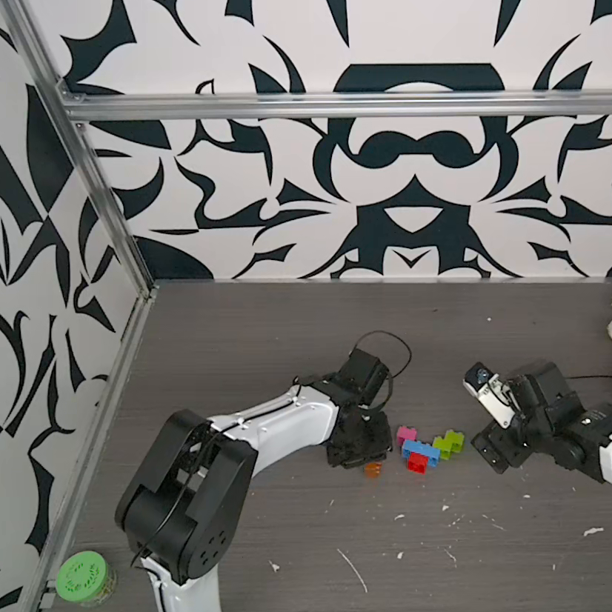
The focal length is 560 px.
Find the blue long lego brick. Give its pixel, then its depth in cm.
(433, 454), 93.8 cm
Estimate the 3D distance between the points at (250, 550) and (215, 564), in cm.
37.5
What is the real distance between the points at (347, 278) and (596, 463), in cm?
77.2
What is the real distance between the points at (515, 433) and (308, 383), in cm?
29.0
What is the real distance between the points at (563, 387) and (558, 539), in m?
0.331
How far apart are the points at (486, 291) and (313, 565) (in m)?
0.690
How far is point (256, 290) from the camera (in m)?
1.231
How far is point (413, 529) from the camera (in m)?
0.890
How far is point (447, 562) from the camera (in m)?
0.858
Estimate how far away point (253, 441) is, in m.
0.534
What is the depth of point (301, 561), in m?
0.856
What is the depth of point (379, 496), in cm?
92.4
